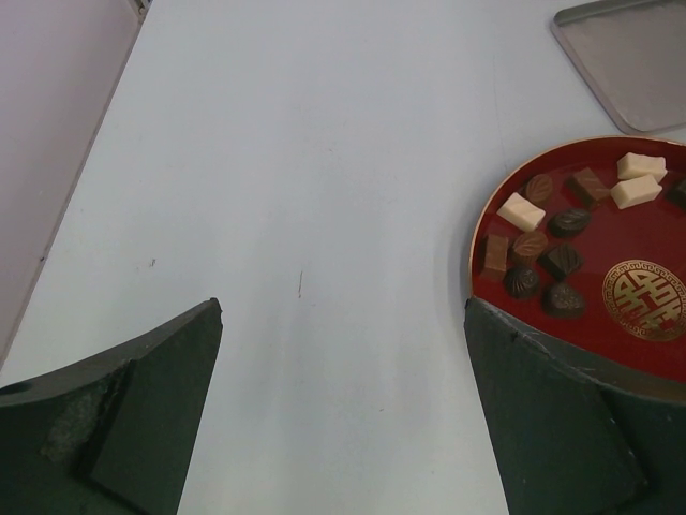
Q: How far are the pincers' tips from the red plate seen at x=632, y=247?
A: 13.0 inches
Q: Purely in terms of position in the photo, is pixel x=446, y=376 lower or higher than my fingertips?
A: lower
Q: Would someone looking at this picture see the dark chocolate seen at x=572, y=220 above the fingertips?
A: yes
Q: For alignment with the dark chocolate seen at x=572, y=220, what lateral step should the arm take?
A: 7.8 inches to the right
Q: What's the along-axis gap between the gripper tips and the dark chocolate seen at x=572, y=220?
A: 6.9 inches
